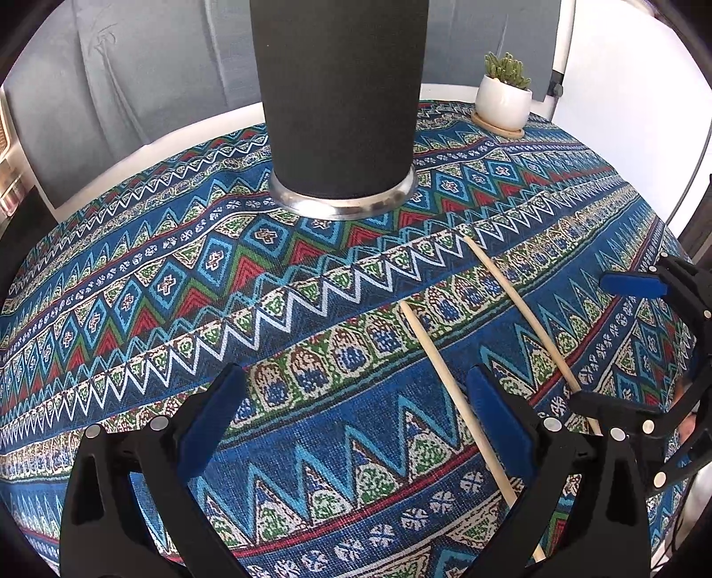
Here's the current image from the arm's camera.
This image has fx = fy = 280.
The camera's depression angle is 55 deg.
